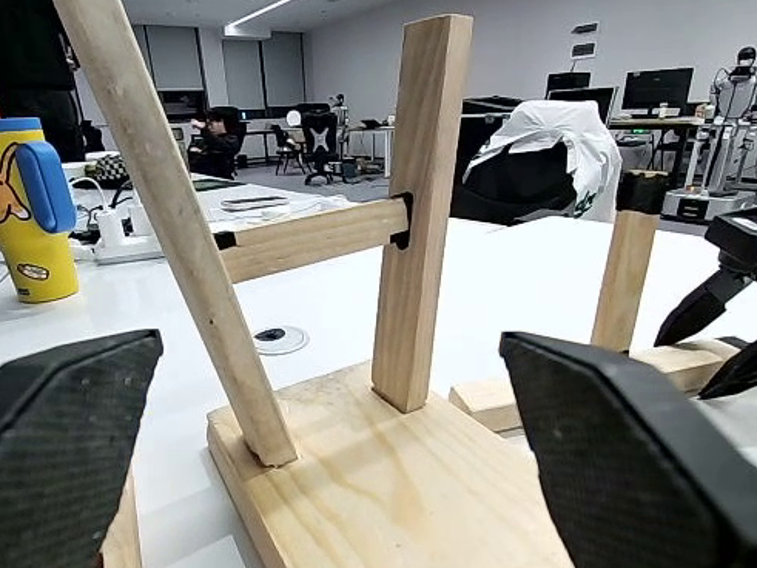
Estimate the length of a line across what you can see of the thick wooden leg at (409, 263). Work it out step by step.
Real span: about 20.2 cm
Endpoints: (392, 403), (440, 17)
Span in the image = sqrt((440 - 392)^2 + (403 - 17)^2) = 389 px
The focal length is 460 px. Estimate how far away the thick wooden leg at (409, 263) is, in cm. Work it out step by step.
Depth = focal length * real span / span in the image = 460 * 20.2 / 389 = 23.9 cm
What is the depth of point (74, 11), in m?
0.156
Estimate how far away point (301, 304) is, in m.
0.512
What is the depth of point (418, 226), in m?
0.249
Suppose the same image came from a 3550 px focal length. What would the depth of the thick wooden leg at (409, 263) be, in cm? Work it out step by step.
Depth = focal length * real span / span in the image = 3550 * 20.2 / 389 = 184.3 cm
